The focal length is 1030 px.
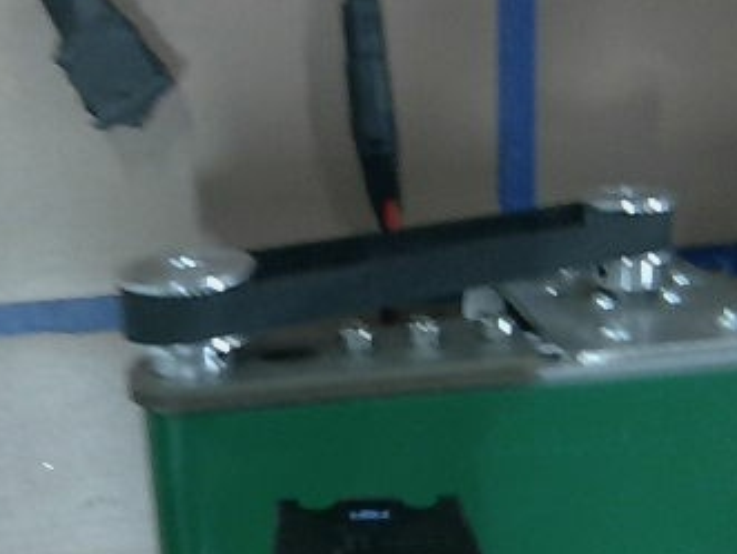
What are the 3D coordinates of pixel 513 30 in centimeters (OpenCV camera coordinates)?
(3.6, -6.2, 26.2)

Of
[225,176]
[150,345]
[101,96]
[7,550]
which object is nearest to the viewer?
[150,345]

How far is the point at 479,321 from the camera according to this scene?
219 mm

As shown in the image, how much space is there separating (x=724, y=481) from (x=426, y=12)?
12.9cm

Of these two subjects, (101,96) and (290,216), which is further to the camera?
(290,216)

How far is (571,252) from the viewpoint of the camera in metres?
0.228

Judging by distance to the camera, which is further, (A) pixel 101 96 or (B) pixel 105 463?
(B) pixel 105 463

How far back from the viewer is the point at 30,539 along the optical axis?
28.2 cm

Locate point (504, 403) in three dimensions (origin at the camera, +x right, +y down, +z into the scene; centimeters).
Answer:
(2.7, 2.6, 21.1)

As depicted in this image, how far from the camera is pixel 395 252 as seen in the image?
215 mm

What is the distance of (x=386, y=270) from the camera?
211 mm

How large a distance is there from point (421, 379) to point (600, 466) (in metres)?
0.043

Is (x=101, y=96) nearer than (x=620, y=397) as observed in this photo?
No

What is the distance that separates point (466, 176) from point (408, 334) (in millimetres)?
69

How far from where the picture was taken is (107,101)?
0.238 meters

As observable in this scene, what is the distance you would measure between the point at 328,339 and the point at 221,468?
3.5 centimetres

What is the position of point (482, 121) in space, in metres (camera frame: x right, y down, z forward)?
(0.029, -0.040, 0.267)

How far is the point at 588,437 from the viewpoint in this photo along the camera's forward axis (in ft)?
0.708

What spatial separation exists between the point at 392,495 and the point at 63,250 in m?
0.110

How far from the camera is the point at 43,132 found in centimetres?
25.3

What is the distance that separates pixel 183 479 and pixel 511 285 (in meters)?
0.085

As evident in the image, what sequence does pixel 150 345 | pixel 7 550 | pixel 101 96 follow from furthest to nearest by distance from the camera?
pixel 7 550, pixel 101 96, pixel 150 345

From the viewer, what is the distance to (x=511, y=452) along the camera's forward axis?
0.214m
